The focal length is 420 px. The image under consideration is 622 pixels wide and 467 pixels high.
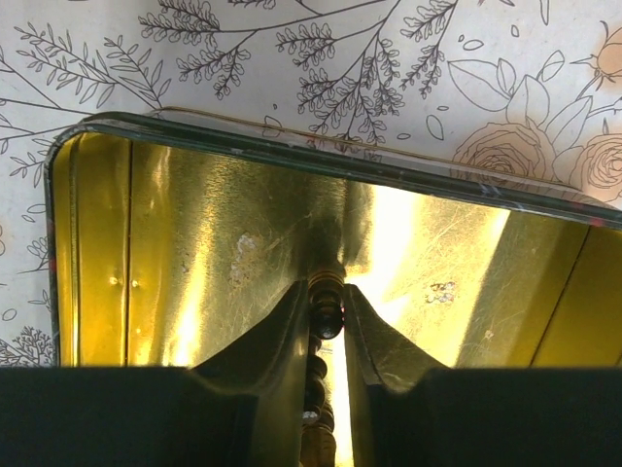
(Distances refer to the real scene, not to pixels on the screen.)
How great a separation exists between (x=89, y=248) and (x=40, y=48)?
71mm

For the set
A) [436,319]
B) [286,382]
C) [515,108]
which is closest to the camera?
[286,382]

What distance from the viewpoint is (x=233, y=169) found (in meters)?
0.146

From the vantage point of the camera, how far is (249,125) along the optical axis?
0.144 meters

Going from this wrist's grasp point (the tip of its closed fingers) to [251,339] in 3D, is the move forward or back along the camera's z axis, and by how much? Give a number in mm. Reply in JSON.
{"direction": "back", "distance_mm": 57}

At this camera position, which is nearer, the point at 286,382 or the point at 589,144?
the point at 286,382

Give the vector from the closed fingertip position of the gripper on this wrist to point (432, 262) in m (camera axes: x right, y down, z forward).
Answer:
(0.041, -0.010, 0.008)

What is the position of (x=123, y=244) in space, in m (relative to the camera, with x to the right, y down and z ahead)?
(-0.067, 0.004, 0.153)

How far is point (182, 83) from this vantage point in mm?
141

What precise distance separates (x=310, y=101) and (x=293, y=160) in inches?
2.11

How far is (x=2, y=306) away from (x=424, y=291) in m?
0.168

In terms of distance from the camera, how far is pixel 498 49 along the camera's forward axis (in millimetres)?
135

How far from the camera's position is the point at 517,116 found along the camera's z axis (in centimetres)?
14.2

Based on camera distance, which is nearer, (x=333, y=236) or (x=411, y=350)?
(x=411, y=350)

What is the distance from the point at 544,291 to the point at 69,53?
7.50 inches

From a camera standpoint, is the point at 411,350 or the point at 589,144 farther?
the point at 589,144

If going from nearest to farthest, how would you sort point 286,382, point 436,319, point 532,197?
point 286,382 < point 532,197 < point 436,319

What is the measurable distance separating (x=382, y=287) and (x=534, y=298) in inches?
2.43

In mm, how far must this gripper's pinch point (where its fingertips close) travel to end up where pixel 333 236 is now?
20

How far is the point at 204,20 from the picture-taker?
0.443 feet

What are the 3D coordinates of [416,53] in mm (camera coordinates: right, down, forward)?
(35, -59, 136)

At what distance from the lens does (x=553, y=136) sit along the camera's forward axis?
144 millimetres

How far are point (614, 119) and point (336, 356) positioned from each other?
0.447 ft

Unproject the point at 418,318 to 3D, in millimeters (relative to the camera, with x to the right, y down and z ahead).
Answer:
(43, 34, 166)

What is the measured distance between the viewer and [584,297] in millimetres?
147

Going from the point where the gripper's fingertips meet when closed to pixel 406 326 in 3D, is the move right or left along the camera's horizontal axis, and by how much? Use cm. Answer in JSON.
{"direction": "right", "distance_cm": 3.3}

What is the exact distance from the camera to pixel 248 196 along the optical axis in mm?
149
